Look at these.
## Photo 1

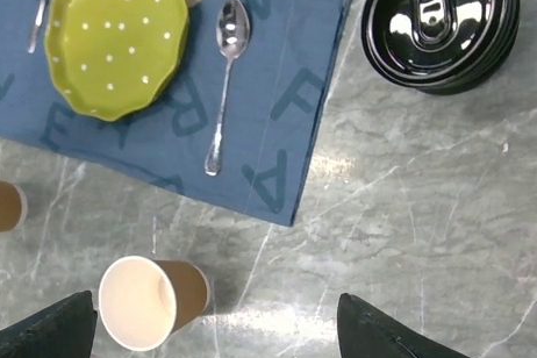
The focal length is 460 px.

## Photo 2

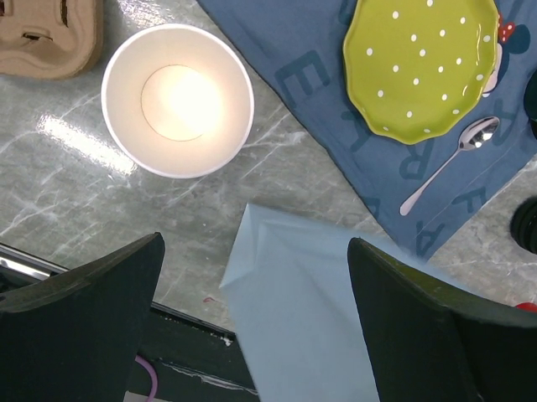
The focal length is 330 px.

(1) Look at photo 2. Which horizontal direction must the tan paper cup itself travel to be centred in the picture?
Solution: right
